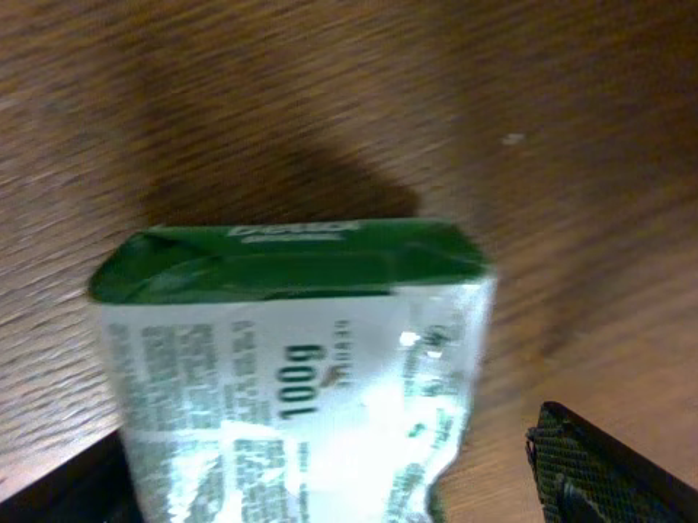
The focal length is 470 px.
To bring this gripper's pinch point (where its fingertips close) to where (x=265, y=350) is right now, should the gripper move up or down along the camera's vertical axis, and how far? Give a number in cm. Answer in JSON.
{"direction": "up", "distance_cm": 2.4}

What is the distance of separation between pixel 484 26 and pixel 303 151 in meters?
0.036

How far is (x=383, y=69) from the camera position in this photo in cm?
7.6

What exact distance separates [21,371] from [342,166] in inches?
2.77

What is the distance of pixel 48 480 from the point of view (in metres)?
0.066

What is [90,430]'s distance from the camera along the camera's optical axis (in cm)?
9.5

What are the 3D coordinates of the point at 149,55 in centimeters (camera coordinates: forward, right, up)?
(7.1, -3.0, 3.1)

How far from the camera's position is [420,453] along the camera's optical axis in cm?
6.5

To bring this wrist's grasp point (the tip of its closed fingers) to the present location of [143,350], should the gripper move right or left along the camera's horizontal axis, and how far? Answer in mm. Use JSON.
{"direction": "left", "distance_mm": 24}

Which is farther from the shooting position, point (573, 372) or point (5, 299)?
point (573, 372)

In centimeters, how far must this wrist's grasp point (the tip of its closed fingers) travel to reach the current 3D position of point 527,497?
6.2

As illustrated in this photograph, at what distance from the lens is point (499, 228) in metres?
0.091

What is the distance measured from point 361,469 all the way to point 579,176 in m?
0.066

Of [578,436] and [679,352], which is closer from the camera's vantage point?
[578,436]

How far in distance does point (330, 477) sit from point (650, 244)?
0.081 metres

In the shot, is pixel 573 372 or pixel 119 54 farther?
pixel 573 372

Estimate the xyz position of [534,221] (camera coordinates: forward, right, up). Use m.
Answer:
(0.091, 0.036, 0.008)

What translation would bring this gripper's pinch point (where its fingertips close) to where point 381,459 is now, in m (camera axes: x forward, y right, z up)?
(-0.031, 0.003, 0.007)

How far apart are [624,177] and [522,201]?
0.83 inches

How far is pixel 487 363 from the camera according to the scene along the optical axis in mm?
104

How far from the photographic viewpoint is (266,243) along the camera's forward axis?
61mm

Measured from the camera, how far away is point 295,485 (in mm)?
63

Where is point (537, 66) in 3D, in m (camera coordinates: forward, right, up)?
(0.079, 0.032, 0.033)

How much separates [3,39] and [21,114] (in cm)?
1.0

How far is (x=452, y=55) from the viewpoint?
7.7cm
